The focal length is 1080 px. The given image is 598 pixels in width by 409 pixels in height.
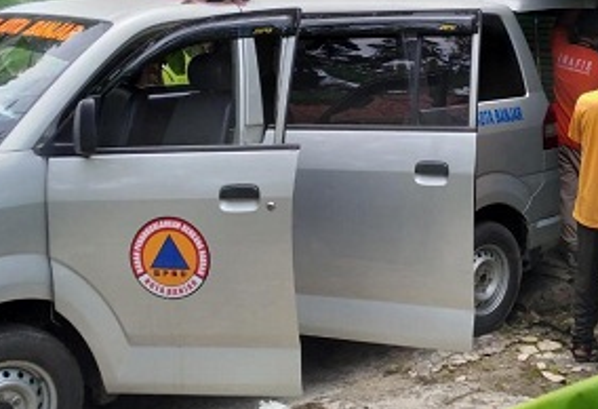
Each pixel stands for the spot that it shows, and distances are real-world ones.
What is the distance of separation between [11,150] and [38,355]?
2.62 feet

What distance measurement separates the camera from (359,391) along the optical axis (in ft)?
17.6

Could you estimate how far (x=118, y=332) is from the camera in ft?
14.8

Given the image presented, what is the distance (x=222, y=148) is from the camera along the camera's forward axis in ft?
15.0

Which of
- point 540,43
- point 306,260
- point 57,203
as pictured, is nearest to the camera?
point 57,203

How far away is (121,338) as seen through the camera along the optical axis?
4508 mm

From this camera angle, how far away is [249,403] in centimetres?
520

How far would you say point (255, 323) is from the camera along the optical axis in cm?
460

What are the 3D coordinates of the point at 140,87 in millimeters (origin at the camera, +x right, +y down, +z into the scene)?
(-720, -535, 4990)

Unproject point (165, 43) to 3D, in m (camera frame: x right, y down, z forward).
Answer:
(-0.57, -0.69, 4.64)

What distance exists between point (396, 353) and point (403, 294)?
87cm

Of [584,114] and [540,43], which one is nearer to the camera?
[584,114]

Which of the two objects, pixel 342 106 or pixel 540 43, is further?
pixel 540 43

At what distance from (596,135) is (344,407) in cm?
182

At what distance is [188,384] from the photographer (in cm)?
463

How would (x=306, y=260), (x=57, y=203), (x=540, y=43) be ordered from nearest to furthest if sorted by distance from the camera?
(x=57, y=203)
(x=306, y=260)
(x=540, y=43)

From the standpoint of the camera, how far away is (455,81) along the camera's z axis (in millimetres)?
5488

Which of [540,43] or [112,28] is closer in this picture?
[112,28]

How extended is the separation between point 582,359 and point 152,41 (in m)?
2.81

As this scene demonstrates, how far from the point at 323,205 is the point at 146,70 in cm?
103

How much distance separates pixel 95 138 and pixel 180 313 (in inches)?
31.3

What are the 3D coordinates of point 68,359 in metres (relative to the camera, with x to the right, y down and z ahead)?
(-0.91, 0.61, 4.43)

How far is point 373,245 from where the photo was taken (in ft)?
16.7
